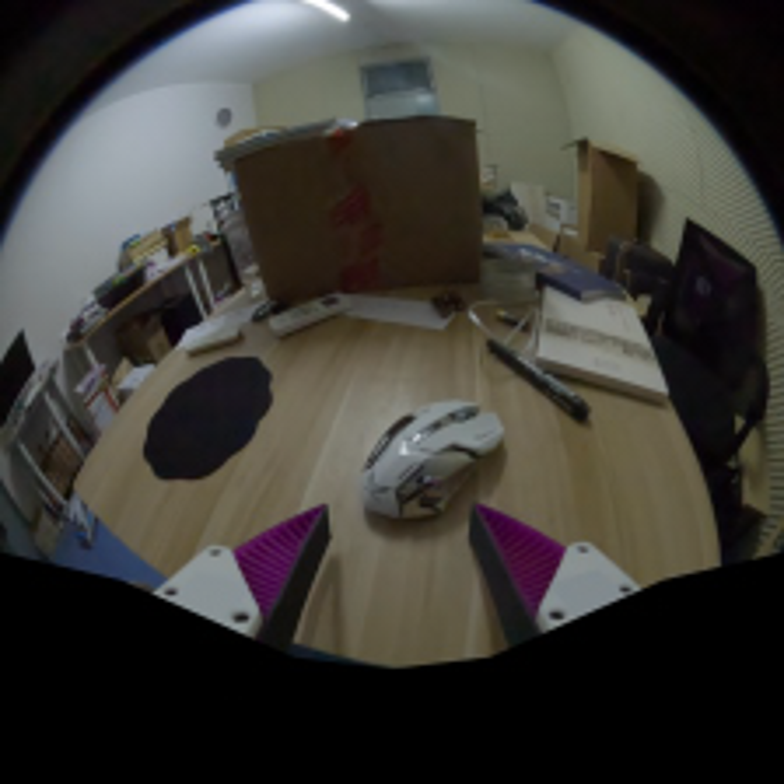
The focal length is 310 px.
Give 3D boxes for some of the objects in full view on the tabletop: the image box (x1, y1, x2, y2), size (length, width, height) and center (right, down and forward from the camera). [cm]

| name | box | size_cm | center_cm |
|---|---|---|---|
| white computer mouse | [360, 399, 504, 518] | [11.6, 6.0, 4.2] | [3.1, 4.9, 22.2] |

